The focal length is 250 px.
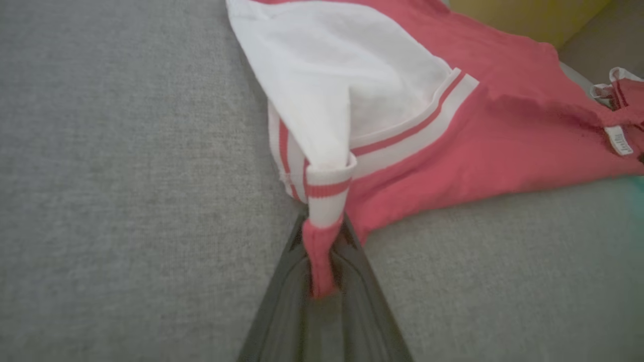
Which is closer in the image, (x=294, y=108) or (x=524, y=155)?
(x=294, y=108)

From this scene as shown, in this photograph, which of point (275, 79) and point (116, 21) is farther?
point (116, 21)

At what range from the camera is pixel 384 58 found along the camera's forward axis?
0.135 m

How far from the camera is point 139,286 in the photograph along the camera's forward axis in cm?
7.5

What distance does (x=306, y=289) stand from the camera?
6.9cm

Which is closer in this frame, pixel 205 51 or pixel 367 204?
pixel 367 204

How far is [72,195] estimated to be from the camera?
0.081 metres

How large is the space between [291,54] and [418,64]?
2.98 inches

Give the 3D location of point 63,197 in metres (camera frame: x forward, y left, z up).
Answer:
(0.079, 0.087, -0.008)

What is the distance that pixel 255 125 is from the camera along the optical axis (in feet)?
0.383

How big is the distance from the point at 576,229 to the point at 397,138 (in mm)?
163

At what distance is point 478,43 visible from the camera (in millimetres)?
237

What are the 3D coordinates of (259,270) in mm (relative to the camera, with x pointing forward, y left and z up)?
(88, 22, -35)

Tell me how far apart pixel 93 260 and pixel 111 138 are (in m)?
0.047

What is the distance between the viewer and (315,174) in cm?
7.0

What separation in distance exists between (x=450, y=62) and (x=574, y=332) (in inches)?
7.63

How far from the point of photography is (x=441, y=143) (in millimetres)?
130
